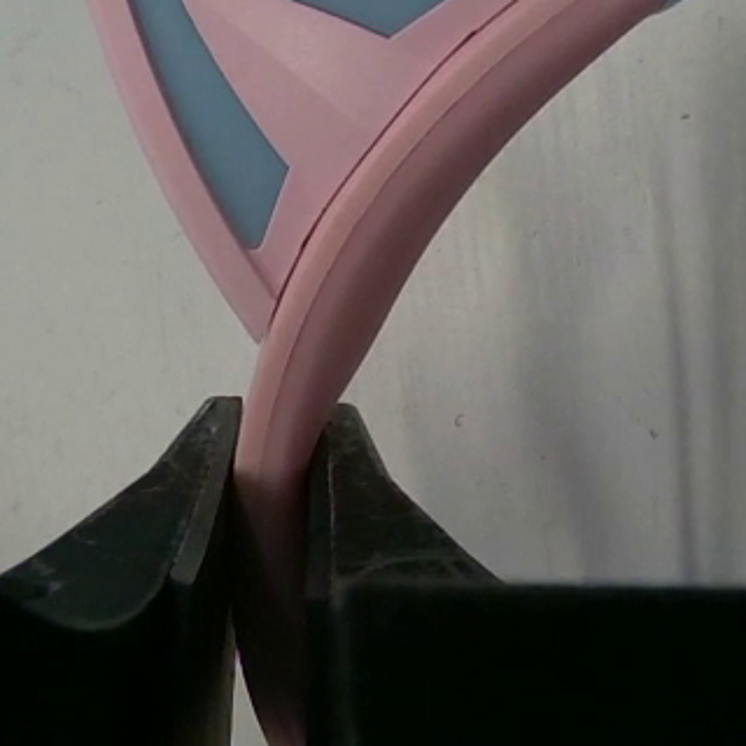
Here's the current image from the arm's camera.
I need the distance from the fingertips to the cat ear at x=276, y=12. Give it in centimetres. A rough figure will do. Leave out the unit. 7
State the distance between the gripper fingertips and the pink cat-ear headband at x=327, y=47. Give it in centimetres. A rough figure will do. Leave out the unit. 7
